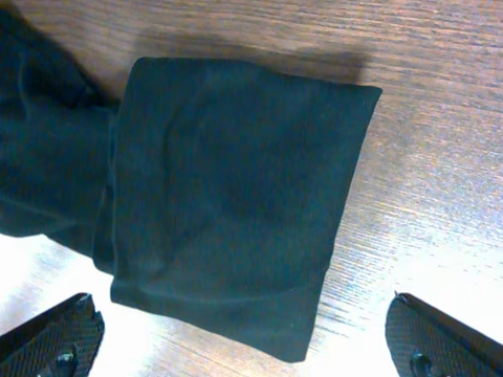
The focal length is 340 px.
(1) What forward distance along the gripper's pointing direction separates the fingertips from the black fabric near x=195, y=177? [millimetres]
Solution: 138
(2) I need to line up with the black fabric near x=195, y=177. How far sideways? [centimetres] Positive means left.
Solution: 3
